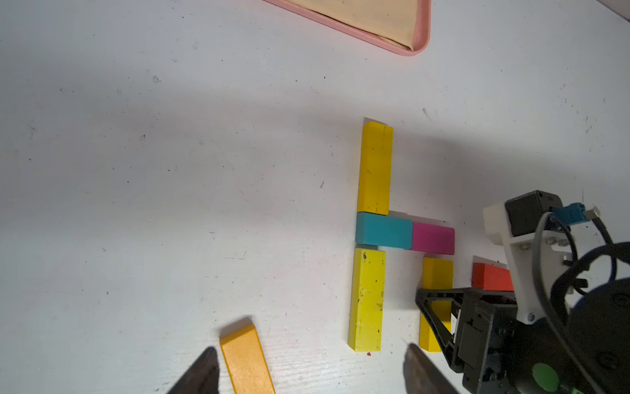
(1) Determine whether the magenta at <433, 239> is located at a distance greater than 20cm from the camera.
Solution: yes
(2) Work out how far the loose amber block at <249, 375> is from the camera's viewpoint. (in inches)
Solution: It's about 8.0in away.
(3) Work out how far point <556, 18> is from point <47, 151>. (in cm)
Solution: Somewhere around 70.3cm.
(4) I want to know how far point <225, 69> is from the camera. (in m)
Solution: About 0.245m from the camera.
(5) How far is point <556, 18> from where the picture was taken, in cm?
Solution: I'd say 46.2cm.
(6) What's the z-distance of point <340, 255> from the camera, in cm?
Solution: 26.2cm or so.
